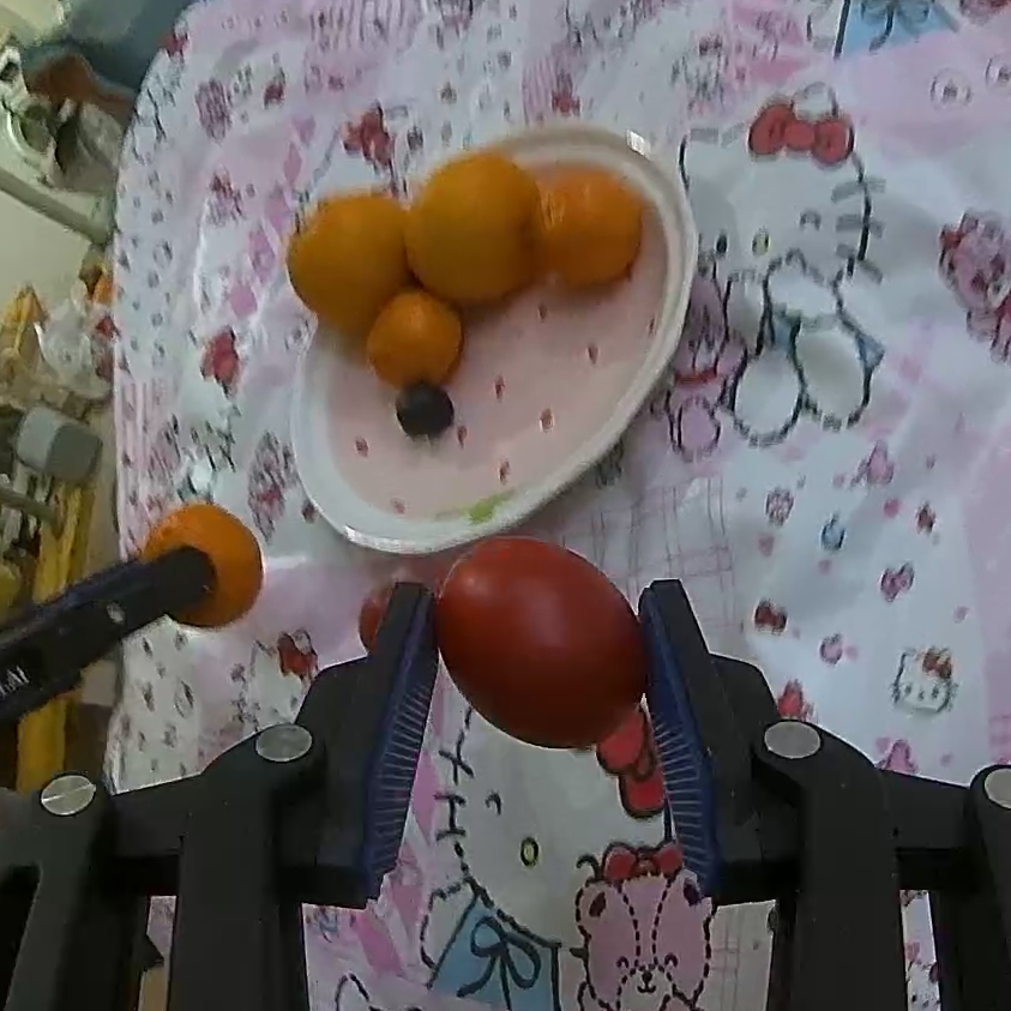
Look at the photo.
How much is the width of the red tomato at [541, 657]?
Approximately 3.8 cm.
